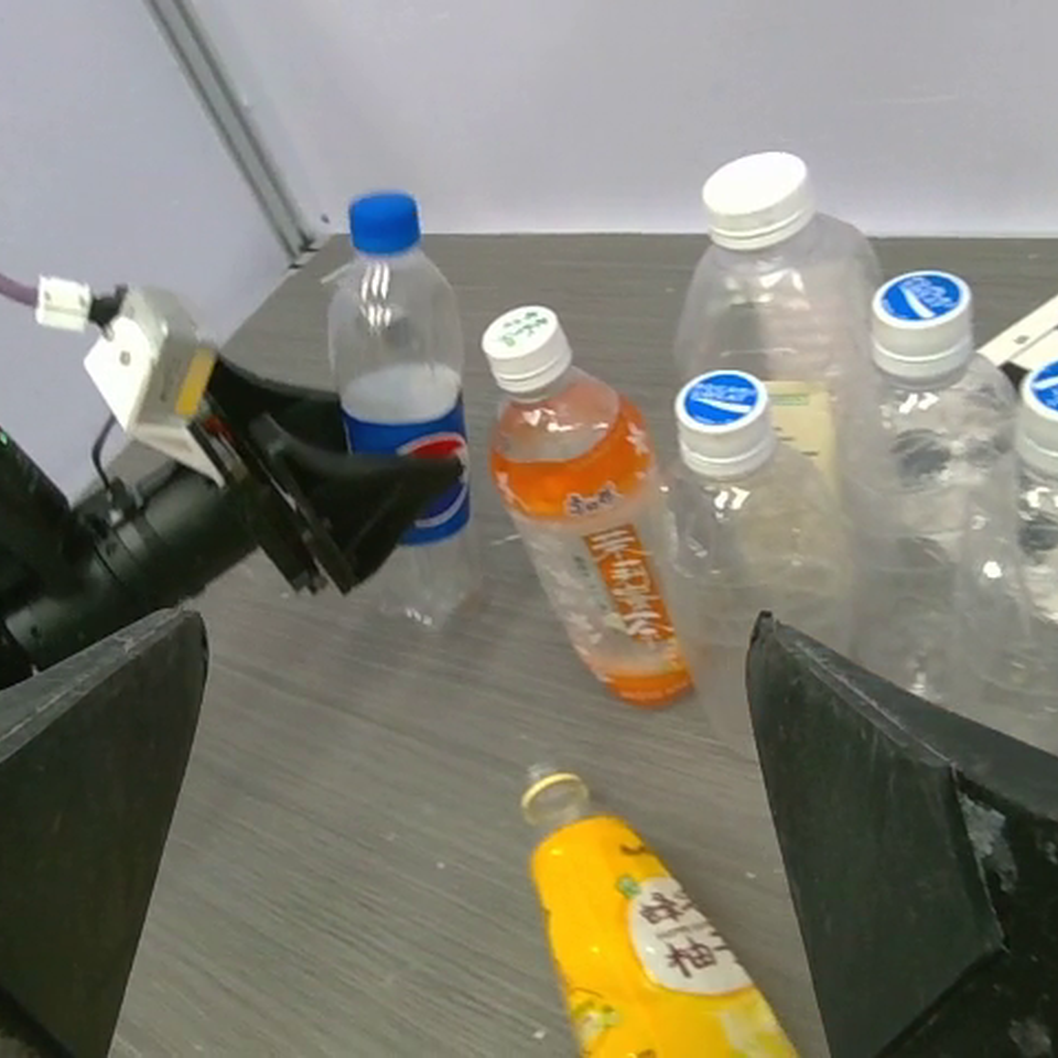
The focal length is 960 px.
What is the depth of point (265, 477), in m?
0.405
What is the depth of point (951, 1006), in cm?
8.3
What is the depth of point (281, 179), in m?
1.004
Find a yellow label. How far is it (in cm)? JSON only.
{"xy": [660, 992], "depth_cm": 34.3}
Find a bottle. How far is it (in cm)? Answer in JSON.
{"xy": [569, 446], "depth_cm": 36.7}
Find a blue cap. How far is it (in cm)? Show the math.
Location: (382, 219)
Edge pixels: (349, 223), (419, 223)
Size in the image = 419 - 349 = 70 px
Real size ~ 3.0 cm
Depth = focal length * real size / size in the image = 960 * 3.0 / 70 = 41.1 cm
